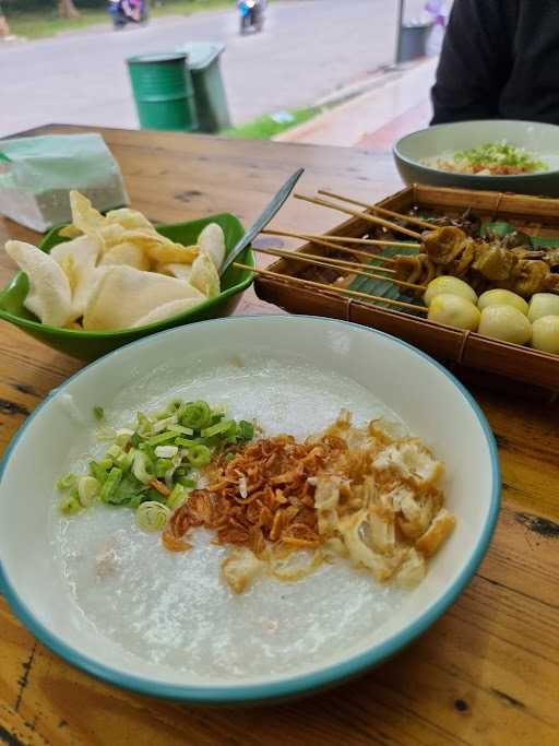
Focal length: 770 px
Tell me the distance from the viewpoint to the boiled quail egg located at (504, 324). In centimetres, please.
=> 37.1 cm
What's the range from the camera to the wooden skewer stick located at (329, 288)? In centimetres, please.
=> 39.6 cm
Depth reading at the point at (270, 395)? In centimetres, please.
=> 36.9 cm
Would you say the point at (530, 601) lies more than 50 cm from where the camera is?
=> No
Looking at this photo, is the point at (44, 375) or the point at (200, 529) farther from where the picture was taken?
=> The point at (44, 375)
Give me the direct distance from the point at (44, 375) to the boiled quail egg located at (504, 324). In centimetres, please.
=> 25.0 cm
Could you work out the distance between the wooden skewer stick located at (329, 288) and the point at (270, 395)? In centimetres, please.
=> 6.8 cm
